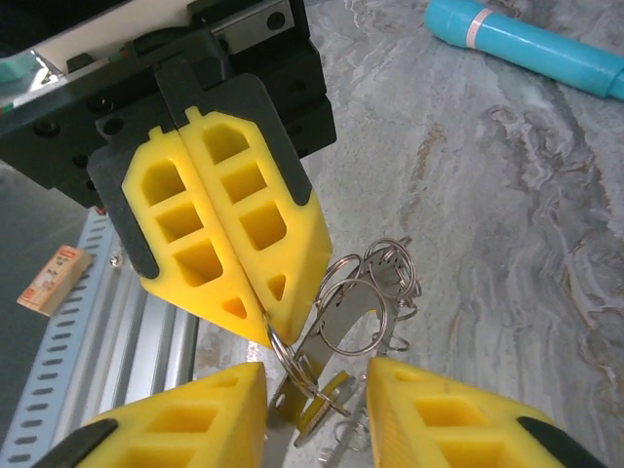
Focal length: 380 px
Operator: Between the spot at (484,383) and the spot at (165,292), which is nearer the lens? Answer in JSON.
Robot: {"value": "spot at (165,292)"}
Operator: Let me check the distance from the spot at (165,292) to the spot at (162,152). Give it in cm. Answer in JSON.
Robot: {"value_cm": 3.6}
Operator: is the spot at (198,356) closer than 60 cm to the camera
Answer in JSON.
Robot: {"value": true}
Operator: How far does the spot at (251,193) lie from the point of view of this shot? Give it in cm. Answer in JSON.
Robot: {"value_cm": 10.6}
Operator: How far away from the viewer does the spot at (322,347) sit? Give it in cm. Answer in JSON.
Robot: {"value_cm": 10.3}
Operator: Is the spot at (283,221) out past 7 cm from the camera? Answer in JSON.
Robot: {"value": true}
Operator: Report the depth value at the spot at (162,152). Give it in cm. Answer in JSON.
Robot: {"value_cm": 10.0}
